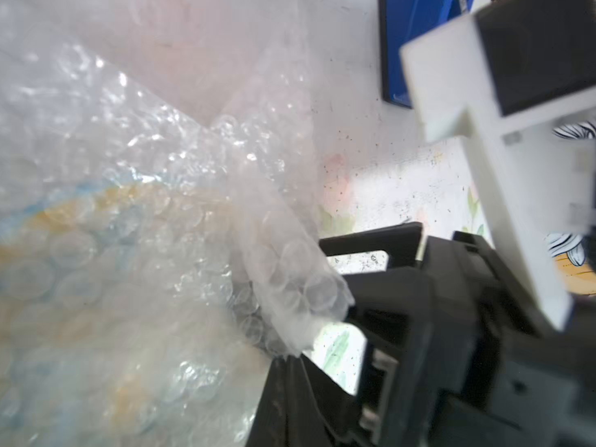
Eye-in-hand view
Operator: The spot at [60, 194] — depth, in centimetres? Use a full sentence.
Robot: Along the camera's viewing axis, the spot at [60, 194] is 9.7cm out.
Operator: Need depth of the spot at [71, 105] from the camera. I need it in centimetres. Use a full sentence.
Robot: The distance from the camera to the spot at [71, 105] is 9.8cm.
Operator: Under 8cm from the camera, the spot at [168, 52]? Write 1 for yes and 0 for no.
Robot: 0
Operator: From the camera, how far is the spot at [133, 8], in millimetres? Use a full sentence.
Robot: In camera coordinates, the spot at [133, 8] has a depth of 114mm.
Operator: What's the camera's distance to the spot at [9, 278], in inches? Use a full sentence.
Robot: Along the camera's viewing axis, the spot at [9, 278] is 3.5in out.
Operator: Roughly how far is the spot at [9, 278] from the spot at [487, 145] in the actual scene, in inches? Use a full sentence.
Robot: The estimated distance from the spot at [487, 145] to the spot at [9, 278] is 6.3in.
